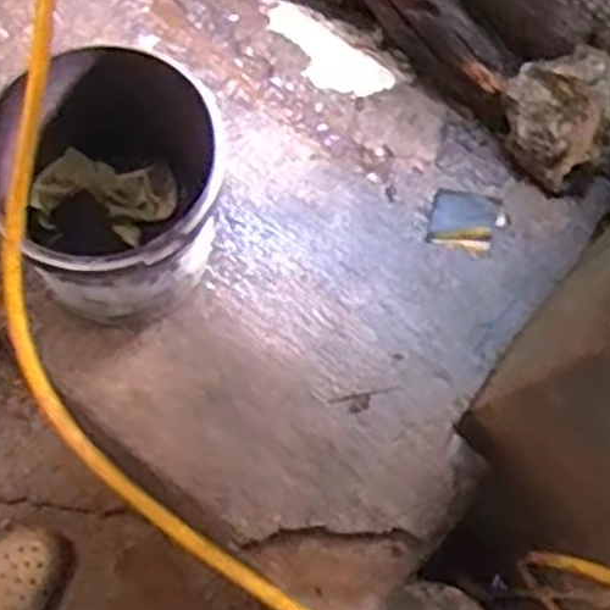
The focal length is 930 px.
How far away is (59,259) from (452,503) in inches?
19.43

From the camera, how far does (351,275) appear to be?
1.063 metres

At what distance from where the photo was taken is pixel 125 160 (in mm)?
1003

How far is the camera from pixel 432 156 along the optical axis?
111.7cm

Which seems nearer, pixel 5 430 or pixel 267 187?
pixel 267 187

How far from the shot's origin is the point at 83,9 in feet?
3.743

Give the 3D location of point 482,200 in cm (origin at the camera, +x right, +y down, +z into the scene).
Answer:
(20.4, -12.2, 109.8)

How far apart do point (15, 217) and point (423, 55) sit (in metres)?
0.579

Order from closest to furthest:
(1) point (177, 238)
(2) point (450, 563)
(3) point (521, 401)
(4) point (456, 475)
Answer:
(1) point (177, 238), (3) point (521, 401), (4) point (456, 475), (2) point (450, 563)

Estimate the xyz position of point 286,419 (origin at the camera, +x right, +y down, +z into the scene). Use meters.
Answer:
(-0.021, 0.119, 1.002)

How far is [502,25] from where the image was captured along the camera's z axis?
1.025 meters

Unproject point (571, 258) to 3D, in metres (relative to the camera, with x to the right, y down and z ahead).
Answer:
(0.295, -0.054, 1.076)

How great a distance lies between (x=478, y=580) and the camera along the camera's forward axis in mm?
1373

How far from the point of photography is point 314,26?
116.9 cm

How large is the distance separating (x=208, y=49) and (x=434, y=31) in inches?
11.30

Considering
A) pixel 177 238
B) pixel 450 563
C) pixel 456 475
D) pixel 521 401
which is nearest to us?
pixel 177 238

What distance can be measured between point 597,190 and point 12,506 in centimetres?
98.7

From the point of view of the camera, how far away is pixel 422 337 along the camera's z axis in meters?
1.052

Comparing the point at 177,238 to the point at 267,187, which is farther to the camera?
the point at 267,187

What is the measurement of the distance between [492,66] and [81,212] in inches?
19.20

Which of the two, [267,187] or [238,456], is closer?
[238,456]

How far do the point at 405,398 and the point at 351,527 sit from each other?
0.483 ft

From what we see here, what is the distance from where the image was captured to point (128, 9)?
116.0 cm
